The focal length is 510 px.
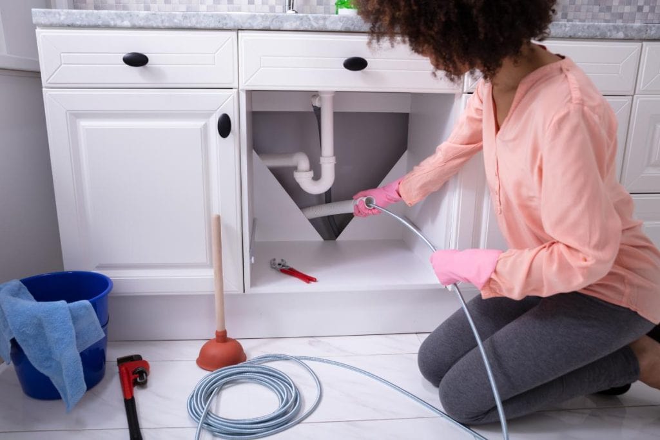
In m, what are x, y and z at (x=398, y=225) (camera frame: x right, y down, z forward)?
(0.26, 0.02, 1.90)

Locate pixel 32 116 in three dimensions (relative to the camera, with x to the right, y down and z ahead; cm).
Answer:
(-86, -30, 147)

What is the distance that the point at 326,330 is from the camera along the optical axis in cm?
151

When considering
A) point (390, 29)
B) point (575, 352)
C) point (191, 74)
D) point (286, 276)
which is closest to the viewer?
point (390, 29)

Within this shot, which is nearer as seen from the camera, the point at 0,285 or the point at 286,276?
the point at 0,285

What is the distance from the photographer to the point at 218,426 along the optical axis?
1095 mm

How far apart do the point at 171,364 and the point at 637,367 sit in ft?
3.68

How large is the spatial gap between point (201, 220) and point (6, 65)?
0.65 metres

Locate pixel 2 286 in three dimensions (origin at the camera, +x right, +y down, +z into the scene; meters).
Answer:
(-0.75, 0.15, 1.17)

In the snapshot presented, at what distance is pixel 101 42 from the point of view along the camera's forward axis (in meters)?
1.20

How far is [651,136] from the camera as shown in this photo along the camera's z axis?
1435 mm

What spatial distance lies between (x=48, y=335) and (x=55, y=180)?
1.34ft

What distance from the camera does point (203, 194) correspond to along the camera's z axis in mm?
1312

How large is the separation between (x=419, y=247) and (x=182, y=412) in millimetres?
886

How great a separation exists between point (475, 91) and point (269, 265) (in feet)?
2.61

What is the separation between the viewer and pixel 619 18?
1851 millimetres

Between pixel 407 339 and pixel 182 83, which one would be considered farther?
pixel 407 339

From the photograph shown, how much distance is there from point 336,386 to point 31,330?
0.70 m

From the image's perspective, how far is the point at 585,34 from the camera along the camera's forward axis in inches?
51.9

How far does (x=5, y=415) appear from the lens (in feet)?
3.76

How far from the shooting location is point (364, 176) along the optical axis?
74.0 inches

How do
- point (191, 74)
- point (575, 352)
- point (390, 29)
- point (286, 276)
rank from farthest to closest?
point (286, 276) → point (191, 74) → point (575, 352) → point (390, 29)

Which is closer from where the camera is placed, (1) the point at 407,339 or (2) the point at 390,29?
(2) the point at 390,29
